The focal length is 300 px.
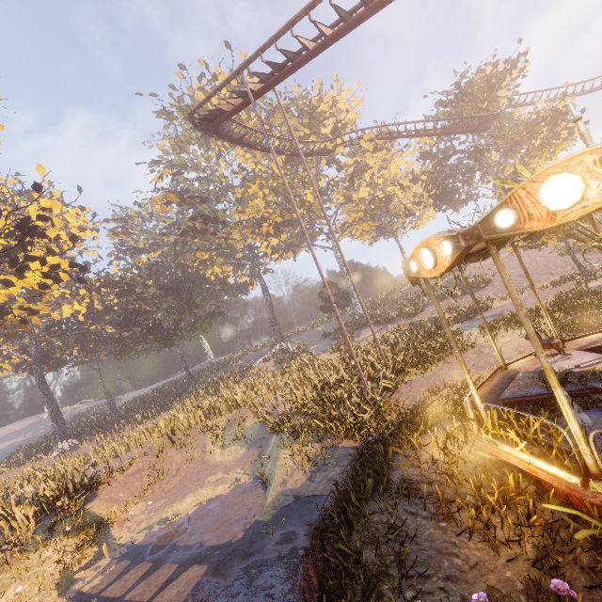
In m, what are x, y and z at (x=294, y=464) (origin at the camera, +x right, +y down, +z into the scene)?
(-0.22, 5.84, 10.77)

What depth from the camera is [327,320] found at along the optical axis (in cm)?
5212

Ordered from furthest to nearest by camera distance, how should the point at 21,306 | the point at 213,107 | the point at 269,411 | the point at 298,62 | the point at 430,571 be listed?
1. the point at 213,107
2. the point at 21,306
3. the point at 269,411
4. the point at 298,62
5. the point at 430,571

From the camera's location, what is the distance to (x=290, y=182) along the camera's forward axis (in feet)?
118

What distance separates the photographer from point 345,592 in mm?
4711

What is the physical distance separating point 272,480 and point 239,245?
35570mm

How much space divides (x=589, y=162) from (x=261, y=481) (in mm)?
12748

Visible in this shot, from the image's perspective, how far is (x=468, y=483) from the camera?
563 cm

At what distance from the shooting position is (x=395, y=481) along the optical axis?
6.73 m

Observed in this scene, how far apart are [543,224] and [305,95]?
41486 millimetres

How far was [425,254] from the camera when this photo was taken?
16.8 feet

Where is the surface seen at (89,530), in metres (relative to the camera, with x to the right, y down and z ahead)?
(-7.89, 8.59, 11.24)

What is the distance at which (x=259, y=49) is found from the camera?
13.0m

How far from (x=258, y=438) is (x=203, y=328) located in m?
29.7

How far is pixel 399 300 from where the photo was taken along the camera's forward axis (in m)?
37.4

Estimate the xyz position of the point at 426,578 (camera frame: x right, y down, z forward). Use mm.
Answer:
(1889, 4167, 4527)

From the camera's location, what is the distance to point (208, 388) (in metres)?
35.8

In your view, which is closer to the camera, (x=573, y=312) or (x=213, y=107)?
(x=573, y=312)

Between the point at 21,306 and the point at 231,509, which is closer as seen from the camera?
the point at 231,509

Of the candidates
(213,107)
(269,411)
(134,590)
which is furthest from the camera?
(213,107)

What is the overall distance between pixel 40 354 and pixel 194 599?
4928 cm

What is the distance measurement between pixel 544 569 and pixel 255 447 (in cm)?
1273

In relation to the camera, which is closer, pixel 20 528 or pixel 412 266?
pixel 412 266
